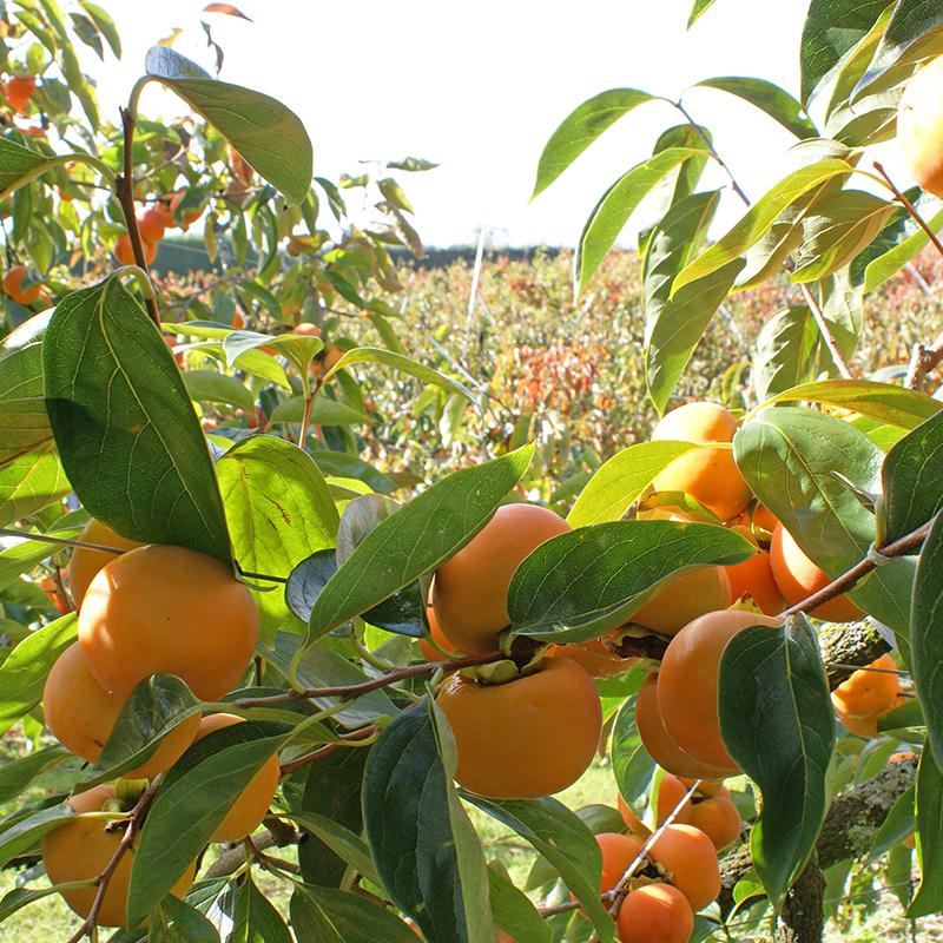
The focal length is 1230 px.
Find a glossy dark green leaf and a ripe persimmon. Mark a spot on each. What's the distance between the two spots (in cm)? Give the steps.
Glossy dark green leaf: at (779, 742), depth ~ 48.6 cm
Ripe persimmon: at (169, 621), depth ~ 51.5 cm
Gap across the image ~ 25.3 cm
Depth gap = 51.5 - 48.6 = 2.9 cm
Total distance = sqrt(gap across the image**2 + depth gap**2) = sqrt(25.3**2 + 2.9**2) = 25.5 cm
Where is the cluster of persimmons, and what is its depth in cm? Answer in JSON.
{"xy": [106, 671], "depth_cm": 52.2}
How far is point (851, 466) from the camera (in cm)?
55.1
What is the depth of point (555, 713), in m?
0.527
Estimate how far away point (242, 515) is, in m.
0.649
